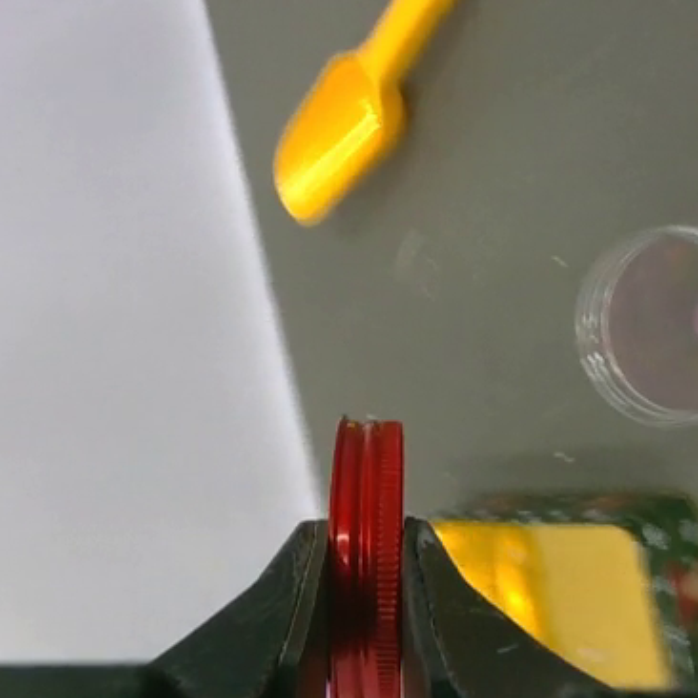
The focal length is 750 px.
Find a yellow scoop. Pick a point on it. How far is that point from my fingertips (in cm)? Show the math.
Where the fingertips would meet: pixel (365, 532), depth ≈ 14.9 cm
Yellow scoop: pixel (344, 128), depth ≈ 47.1 cm
Forward = object depth − fingertip depth = 47.1 − 14.9 = 32.2 cm
Right of the fingertips ≈ -1.1 cm
Down from the fingertips ≈ -21.4 cm
Distance = √(forward² + right² + down²) = √(32.2² + (-1.1)² + (-21.4)²) = 38.7 cm
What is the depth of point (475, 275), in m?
0.467
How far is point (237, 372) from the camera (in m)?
0.695
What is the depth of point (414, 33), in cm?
42.8
